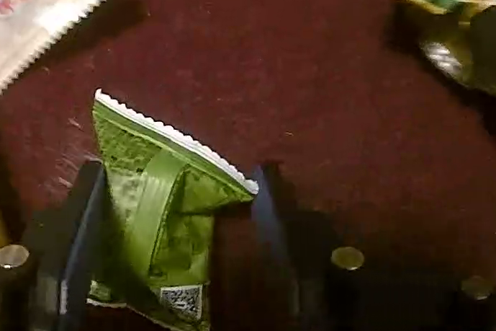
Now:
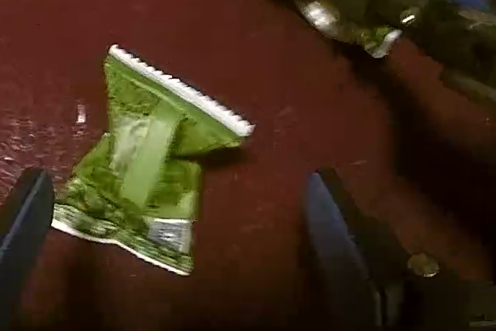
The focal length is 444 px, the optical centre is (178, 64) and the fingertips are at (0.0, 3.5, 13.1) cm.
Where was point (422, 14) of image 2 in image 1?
out of view
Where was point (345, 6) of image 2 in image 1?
[483, 53]
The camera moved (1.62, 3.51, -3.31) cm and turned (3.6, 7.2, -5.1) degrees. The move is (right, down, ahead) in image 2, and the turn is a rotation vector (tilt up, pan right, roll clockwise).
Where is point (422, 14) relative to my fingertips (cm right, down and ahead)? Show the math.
In image 1: out of view, so can't triangulate
Depth by eye: about 11.9 cm
Right of the camera: about 7.4 cm
Down from the camera: about -1.5 cm
From the fingertips = (right, down, depth) - fingertips = (7.4, -1.5, 11.9) - (0.0, 3.5, 13.1) = (7.4, -5.0, -1.2) cm
Would closing now pinch that exact spot? no
